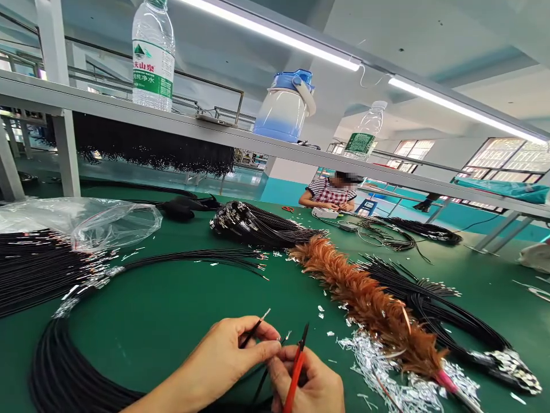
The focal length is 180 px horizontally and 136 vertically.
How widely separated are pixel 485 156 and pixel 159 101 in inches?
380.16

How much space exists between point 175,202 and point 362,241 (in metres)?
0.929

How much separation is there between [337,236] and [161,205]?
2.833ft

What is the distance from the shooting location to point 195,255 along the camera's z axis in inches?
20.32

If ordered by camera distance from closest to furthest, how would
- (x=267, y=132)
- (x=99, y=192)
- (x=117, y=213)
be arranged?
(x=267, y=132) < (x=117, y=213) < (x=99, y=192)

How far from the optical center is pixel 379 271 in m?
0.676

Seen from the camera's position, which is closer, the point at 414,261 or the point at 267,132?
the point at 267,132

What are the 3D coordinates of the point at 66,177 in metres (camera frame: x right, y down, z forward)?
(-0.701, -0.128, 0.605)

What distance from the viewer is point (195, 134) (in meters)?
0.357

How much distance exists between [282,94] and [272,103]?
3.3 centimetres

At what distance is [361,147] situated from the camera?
0.442 m

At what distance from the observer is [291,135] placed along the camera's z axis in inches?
17.22

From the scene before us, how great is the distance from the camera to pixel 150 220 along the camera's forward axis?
656mm

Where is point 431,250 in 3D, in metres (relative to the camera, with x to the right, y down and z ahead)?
(0.939, 0.351, 1.073)

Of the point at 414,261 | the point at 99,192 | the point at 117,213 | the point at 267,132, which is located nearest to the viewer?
the point at 267,132

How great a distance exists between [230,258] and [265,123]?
506mm

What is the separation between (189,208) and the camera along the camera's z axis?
72.1 centimetres

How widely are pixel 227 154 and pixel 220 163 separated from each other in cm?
15.2

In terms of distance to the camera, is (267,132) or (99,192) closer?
(267,132)

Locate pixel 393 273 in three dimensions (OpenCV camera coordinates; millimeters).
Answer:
(449, 337, 678)

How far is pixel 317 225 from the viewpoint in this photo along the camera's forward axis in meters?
1.041

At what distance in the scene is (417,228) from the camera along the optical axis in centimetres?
143.1
